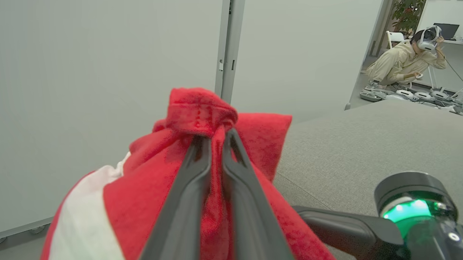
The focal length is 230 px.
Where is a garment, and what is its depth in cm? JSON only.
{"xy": [400, 61], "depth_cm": 238.3}
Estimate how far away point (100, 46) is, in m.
0.574
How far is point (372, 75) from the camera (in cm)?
251.9
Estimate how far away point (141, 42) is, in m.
0.621
